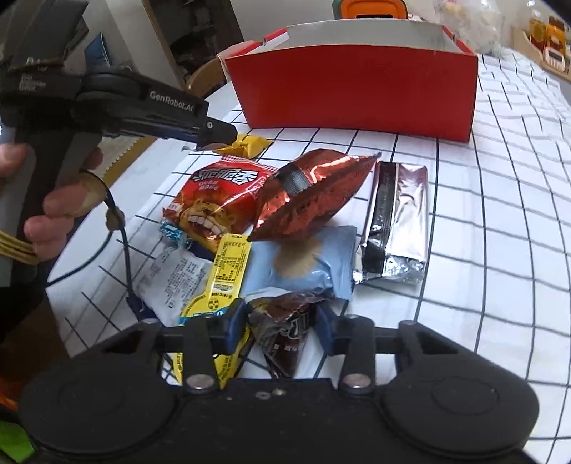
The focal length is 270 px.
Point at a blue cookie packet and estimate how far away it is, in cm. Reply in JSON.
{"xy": [318, 265], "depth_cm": 16.6}
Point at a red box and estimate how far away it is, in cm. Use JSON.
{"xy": [401, 76], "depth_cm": 19.9}
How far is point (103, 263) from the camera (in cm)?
25.5
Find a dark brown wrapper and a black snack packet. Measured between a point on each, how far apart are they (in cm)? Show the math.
Dark brown wrapper: pixel (298, 200), depth ≈ 14.4 cm
Black snack packet: pixel (280, 321), depth ≈ 12.0 cm
Difference across the image ≈ 6.0 cm
Depth difference = 14.4 − 12.0 = 2.4 cm
Straight-line distance = √(difference across the image² + depth difference²) = √(6.0² + 2.4²) = 6.5 cm
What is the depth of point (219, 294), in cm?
17.8
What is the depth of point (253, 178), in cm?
22.5
